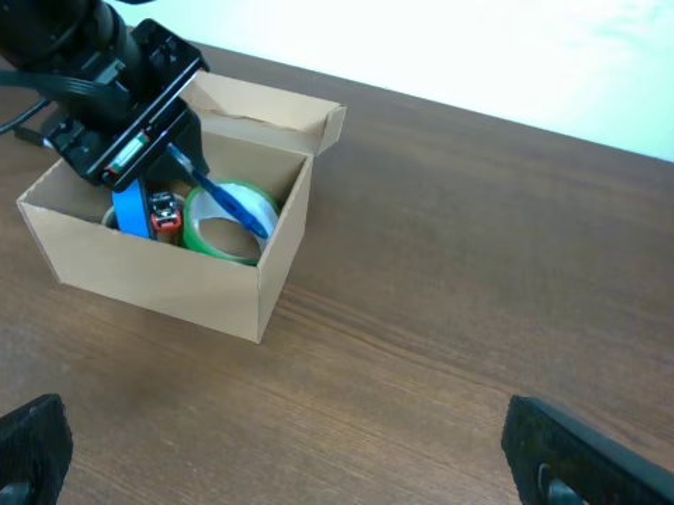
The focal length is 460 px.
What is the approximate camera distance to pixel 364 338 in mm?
398

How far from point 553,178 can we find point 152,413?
20.42 inches

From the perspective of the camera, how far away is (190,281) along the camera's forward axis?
1.057 feet

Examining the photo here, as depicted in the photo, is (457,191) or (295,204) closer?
(295,204)

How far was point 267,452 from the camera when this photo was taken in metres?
0.324

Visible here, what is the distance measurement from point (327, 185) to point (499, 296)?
21.3cm

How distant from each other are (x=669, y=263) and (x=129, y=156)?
53.7cm

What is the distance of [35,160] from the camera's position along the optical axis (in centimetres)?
48.2

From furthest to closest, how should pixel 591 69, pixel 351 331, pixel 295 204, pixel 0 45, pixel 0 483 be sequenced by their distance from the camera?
pixel 591 69
pixel 351 331
pixel 295 204
pixel 0 45
pixel 0 483

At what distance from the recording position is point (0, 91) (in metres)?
0.555

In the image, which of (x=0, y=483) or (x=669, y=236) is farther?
(x=669, y=236)

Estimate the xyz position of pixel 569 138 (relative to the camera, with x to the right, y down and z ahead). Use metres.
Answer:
(0.311, -0.155, 0.646)

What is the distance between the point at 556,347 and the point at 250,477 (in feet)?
0.935

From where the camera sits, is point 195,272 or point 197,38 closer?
point 195,272

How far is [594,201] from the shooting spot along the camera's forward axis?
56.3 cm

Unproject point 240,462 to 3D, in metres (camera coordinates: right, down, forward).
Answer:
(-0.069, 0.149, 0.317)

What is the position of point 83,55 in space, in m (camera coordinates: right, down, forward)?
(-0.130, -0.101, 0.220)

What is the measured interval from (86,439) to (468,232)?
1.321 feet

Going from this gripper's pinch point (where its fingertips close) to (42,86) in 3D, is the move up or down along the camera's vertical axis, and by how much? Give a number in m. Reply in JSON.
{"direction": "up", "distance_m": 0.119}

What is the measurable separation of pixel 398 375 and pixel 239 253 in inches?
6.85

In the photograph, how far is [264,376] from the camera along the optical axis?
0.361 metres

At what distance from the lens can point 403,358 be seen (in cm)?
39.1

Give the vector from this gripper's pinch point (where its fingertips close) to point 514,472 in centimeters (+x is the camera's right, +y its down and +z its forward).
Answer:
(4.6, 1.0, 0.2)

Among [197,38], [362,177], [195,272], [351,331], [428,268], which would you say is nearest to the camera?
[195,272]

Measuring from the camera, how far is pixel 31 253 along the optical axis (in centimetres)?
40.3

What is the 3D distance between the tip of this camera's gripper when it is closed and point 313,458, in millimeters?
260

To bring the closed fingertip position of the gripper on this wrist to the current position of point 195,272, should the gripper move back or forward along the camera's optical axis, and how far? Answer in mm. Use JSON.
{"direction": "forward", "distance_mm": 219}
